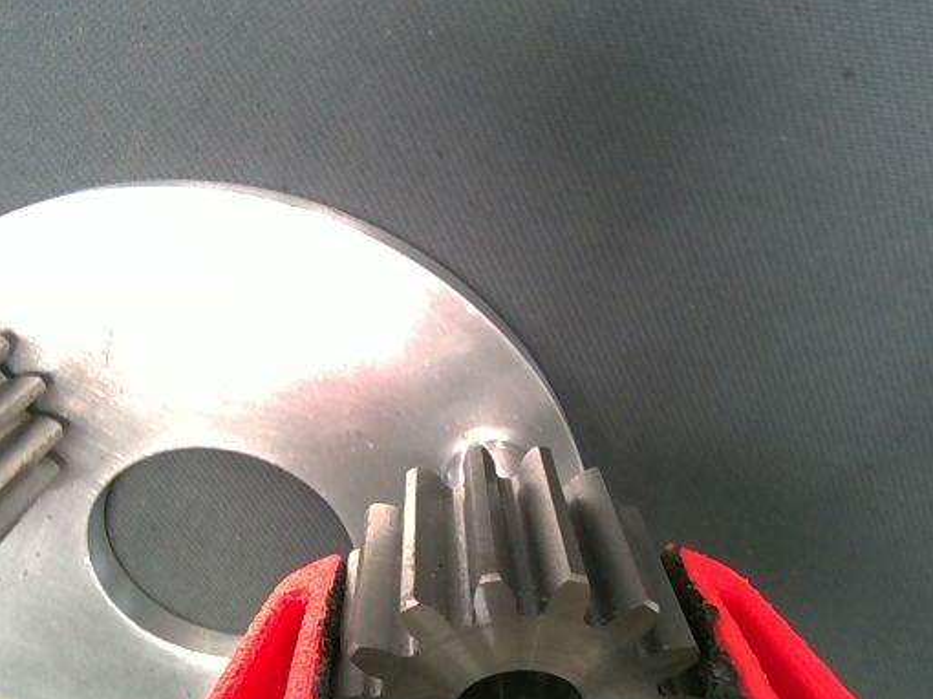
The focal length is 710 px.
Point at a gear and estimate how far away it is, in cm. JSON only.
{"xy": [520, 641], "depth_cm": 7.4}
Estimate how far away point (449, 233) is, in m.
0.108
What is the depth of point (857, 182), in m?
0.104
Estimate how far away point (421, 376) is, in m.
0.112
